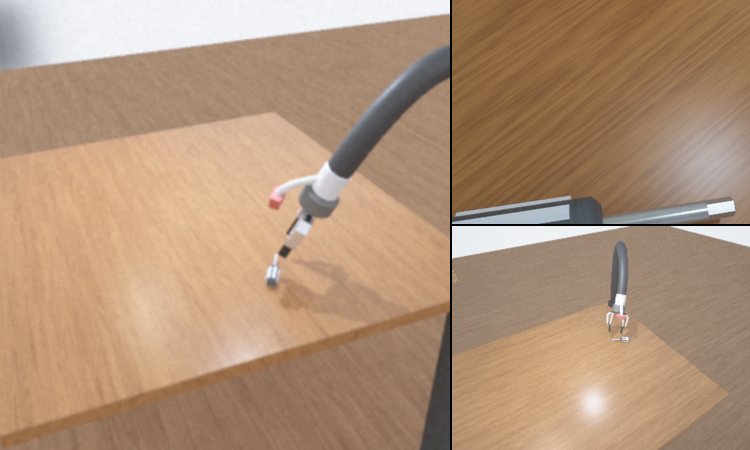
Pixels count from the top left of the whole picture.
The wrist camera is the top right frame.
Query: distance from camera to the surface at <559, 156> (millimetres)? Leave out the unit.
Result: 161
Query: Not the pixel distance, the real one: how far is the surface at <651, 50> from the surface at <508, 82> (millimetres)? Leave out the unit.
Result: 59
Query: What's the range from the camera to the surface at <508, 82> (millimetres)? Leave out the unit.
Result: 170
Query: i need the depth for the surface at <745, 109>
Use millimetres. Leave out the unit.
Result: 163
